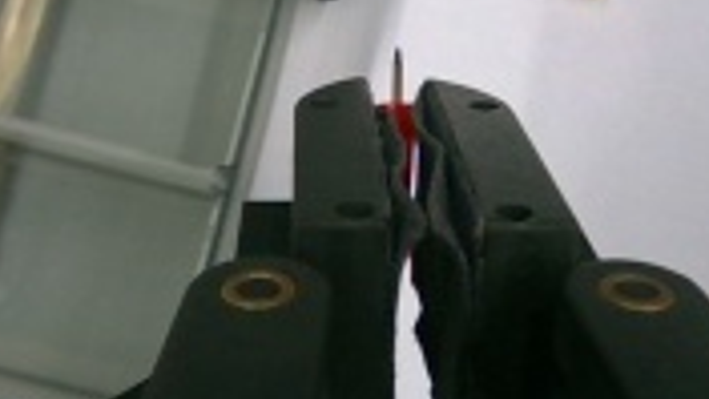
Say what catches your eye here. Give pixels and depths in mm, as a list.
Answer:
- white counter [690,114]: 197 mm

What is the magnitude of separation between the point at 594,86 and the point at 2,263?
0.437 ft

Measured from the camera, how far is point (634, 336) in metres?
0.070

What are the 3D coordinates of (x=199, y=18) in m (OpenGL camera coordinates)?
(-0.034, 0.039, -0.187)

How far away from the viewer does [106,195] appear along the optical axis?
0.183 metres

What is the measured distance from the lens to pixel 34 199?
0.181m

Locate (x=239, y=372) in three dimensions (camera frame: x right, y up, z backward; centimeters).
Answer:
(-0.9, -1.3, -6.5)

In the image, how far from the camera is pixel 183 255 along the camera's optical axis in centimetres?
18.4

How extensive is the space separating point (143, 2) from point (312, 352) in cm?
13.7

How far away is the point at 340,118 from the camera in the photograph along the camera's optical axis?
0.100 metres

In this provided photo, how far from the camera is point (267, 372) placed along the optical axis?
0.214 ft

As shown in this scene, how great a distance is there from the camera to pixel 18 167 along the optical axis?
0.594 ft

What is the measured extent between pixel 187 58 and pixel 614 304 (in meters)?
0.132

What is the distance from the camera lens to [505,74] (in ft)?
0.635

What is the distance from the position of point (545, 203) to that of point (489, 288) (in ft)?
0.034
